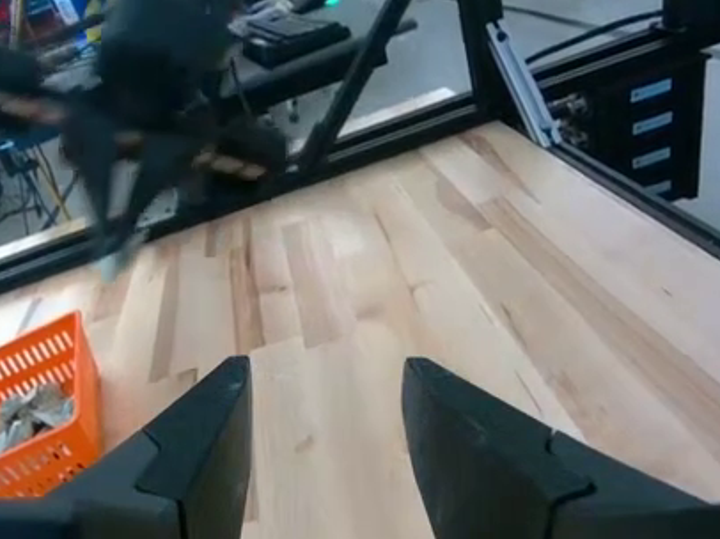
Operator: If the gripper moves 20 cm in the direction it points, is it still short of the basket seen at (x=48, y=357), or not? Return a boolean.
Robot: true
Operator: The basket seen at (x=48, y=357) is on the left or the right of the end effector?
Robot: left
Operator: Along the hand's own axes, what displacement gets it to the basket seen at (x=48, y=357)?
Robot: 20.3 cm to the left / 16.8 cm down / 33.3 cm forward
